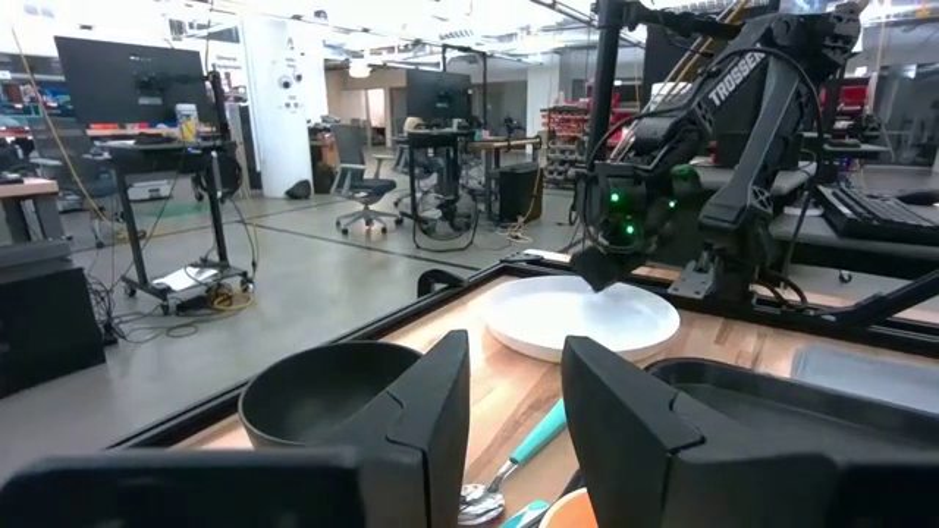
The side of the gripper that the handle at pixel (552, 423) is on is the right.
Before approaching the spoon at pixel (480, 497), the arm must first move 1 cm left and 21 cm down.
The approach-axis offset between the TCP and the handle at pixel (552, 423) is 26 cm.
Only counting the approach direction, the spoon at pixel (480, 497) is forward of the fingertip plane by 17 cm.
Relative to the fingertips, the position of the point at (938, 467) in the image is lower.
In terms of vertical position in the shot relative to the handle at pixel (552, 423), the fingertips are further up.
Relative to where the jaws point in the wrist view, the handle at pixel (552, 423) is 22 cm down.
